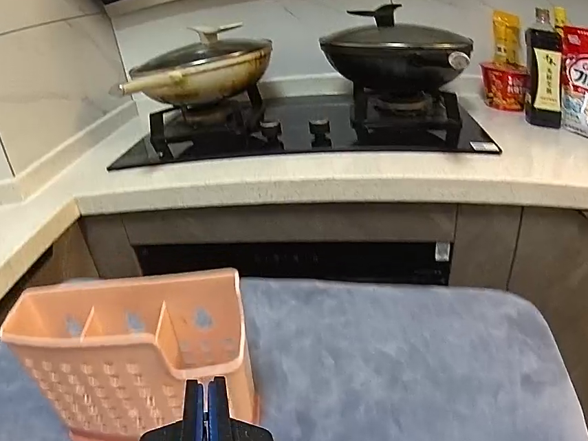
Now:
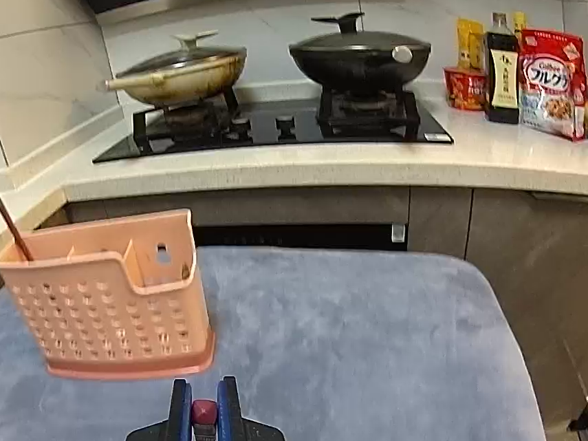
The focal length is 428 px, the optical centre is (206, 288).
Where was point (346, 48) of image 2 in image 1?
[384, 45]
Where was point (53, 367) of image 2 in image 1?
[75, 434]
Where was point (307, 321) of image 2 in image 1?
[363, 380]
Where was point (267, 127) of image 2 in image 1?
[299, 132]
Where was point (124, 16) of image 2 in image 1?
[135, 6]
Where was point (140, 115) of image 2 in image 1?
[157, 116]
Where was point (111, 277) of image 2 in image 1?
[144, 360]
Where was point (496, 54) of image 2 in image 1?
[540, 53]
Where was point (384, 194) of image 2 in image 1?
[430, 210]
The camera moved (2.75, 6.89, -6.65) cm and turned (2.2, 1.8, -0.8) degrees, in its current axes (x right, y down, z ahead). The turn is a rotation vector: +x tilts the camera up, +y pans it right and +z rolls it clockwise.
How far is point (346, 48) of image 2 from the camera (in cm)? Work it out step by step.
In image 1: (384, 45)
Lens distortion: too large to triangulate
Depth ≈ 69.1 cm
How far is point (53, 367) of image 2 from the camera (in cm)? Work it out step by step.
In image 1: (75, 434)
Lens distortion: too large to triangulate
Depth ≈ 44.3 cm
